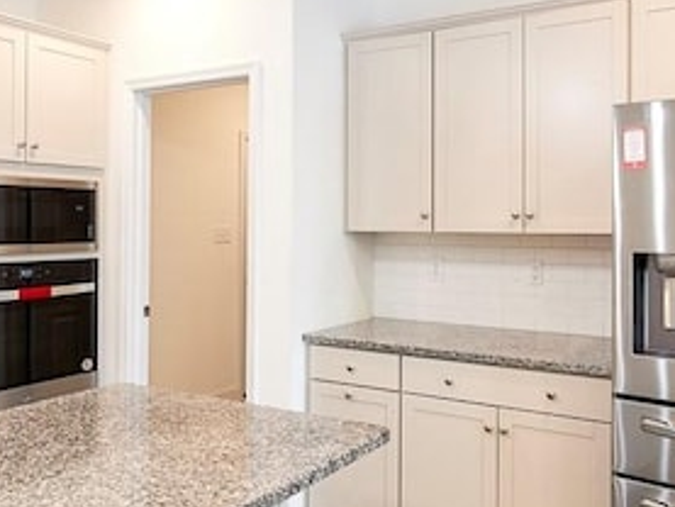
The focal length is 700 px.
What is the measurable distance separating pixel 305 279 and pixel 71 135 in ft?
4.61

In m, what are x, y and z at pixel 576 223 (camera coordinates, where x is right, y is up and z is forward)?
(0.99, 0.13, 2.77)

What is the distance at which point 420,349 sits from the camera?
286 cm

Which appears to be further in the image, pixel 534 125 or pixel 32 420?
pixel 534 125

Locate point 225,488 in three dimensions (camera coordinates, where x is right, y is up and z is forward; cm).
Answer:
(-20, -44, 136)

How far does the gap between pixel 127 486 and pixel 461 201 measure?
2051 millimetres

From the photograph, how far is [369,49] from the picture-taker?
330 cm

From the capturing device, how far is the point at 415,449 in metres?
2.95

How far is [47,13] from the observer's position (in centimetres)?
406

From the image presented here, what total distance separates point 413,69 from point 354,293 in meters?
1.15

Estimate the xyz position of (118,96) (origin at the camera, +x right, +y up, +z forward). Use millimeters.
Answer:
(-1118, 822, 3676)

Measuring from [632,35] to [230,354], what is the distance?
11.7 ft

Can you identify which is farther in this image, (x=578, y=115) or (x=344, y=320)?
(x=344, y=320)

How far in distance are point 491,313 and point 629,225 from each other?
1.28 m

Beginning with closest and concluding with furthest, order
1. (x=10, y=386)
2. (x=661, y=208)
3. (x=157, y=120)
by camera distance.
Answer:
(x=661, y=208) < (x=10, y=386) < (x=157, y=120)

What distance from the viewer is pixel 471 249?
11.1ft

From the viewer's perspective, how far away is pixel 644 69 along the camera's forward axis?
8.49 feet

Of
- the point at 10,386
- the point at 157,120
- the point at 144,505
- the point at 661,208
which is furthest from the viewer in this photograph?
the point at 157,120

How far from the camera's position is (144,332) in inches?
148

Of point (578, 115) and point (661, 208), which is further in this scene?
point (578, 115)

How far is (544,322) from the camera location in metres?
3.18

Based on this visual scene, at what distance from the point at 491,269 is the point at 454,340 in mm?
496

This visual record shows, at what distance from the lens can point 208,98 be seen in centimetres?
488
